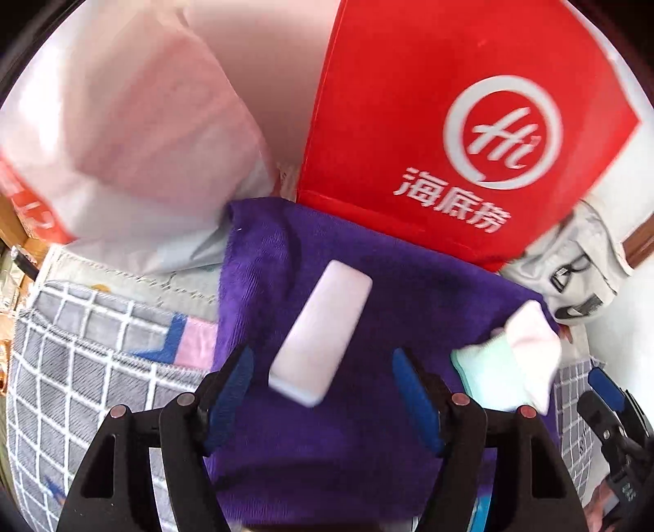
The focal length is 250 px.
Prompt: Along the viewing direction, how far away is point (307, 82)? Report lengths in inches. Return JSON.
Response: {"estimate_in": 6.7}

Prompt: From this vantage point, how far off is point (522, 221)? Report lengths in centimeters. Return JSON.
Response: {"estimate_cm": 15.7}

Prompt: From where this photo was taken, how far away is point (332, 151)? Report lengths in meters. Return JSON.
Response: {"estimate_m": 0.146}

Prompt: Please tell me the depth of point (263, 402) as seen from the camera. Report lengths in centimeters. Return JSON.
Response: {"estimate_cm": 14.0}

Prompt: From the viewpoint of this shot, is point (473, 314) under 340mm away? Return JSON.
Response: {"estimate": true}

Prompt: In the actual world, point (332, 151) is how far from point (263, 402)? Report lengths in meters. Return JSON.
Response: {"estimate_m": 0.164}

